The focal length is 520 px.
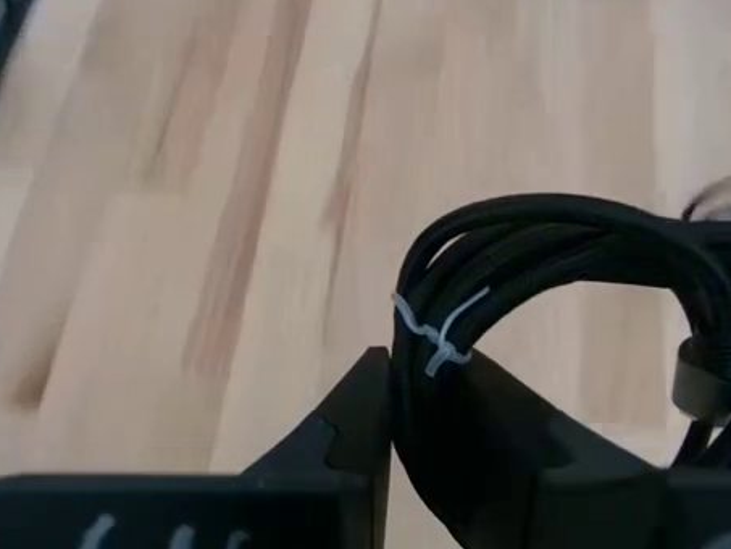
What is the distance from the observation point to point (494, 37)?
0.345 m

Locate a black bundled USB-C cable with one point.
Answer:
(567, 246)

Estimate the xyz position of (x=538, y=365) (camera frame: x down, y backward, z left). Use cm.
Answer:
(4.8, -27.6, -9.1)

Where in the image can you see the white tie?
(436,335)

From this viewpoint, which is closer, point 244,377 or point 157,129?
point 244,377

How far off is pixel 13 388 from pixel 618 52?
1.345 feet

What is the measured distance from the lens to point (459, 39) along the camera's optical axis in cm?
34.3

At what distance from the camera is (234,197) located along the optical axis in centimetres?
29.8

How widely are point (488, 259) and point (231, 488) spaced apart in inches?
2.60

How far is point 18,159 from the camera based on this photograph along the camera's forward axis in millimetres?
300

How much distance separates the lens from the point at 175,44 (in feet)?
1.085

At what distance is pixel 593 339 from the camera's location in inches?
11.10

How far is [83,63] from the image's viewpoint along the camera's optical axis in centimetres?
32.3

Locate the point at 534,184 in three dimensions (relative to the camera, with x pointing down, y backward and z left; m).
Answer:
(-0.053, -0.311, -0.100)

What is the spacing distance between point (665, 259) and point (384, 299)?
7.94 inches

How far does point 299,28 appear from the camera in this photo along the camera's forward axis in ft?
1.114

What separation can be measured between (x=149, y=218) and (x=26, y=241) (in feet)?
0.221

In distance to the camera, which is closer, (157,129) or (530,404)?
(530,404)

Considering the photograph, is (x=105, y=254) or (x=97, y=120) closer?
(x=105, y=254)
